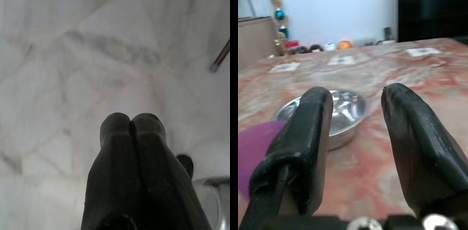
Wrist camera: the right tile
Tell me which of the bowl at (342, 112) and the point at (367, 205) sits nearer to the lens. The point at (367, 205).
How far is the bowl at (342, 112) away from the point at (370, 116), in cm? The distance is about 5.1 cm.
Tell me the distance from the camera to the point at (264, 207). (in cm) Around 5.9 cm.
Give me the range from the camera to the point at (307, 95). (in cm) It's 8.5 cm away.
